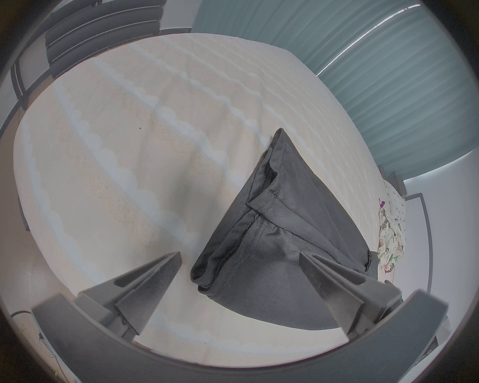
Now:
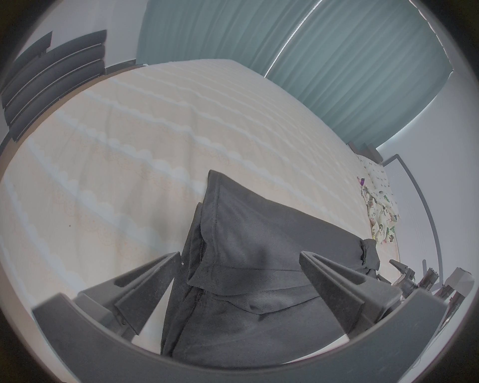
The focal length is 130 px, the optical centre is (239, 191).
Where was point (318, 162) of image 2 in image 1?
[351, 167]
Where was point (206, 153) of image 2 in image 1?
[271, 118]
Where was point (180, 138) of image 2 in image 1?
[252, 99]
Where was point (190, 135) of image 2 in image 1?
[260, 100]
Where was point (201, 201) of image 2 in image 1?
[265, 151]
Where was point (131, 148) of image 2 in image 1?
[212, 91]
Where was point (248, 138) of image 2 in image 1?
[302, 121]
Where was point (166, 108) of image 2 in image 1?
[239, 73]
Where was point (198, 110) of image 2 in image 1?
[265, 85]
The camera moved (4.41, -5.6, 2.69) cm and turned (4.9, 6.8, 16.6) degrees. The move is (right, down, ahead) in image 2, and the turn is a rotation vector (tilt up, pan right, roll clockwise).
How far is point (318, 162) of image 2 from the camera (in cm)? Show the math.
In image 1: (351, 167)
Lens distortion: too large to triangulate
Depth ~ 36.6 cm
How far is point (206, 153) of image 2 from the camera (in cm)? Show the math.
In image 1: (271, 118)
Lens distortion: too large to triangulate
Depth ~ 18.3 cm
